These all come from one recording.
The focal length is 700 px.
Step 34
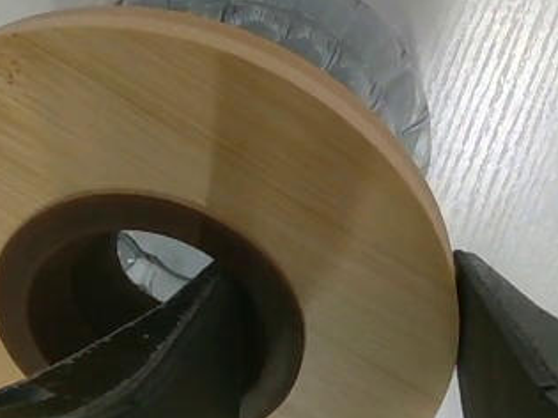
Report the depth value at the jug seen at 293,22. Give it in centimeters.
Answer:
~21.3cm
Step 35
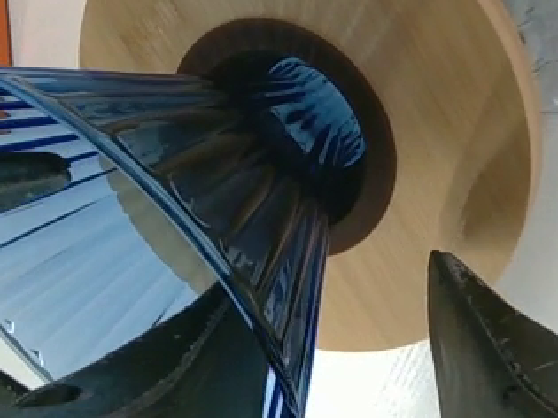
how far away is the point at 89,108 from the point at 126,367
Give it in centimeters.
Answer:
~4.0cm
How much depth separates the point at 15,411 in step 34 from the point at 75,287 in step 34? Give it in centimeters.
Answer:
~8.0cm
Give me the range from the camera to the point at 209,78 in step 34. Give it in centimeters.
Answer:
~11.0cm
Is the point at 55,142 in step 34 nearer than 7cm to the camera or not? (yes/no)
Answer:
no
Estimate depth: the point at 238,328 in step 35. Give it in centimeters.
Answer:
~10.5cm
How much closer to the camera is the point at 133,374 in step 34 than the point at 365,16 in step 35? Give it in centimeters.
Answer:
5.4cm
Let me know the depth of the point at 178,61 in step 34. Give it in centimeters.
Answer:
~10.9cm
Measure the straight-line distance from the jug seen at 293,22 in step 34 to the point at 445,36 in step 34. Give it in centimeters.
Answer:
~4.7cm
